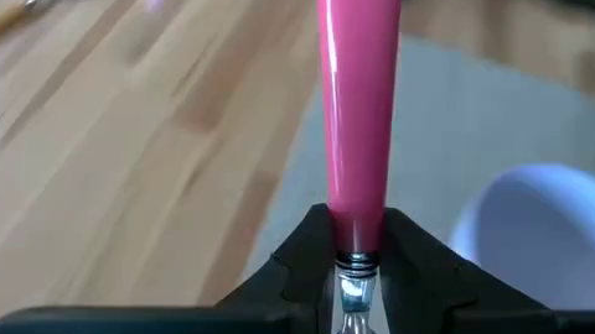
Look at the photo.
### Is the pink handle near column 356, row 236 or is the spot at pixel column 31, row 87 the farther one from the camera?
The spot at pixel column 31, row 87

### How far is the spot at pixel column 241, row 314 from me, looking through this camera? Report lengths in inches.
~1.4 inches

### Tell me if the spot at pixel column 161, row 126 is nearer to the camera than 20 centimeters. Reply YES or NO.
NO

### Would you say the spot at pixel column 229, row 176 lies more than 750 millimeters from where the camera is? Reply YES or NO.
NO

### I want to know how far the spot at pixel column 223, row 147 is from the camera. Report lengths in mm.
~339 millimeters

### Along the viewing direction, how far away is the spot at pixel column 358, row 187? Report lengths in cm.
~9.1 centimeters

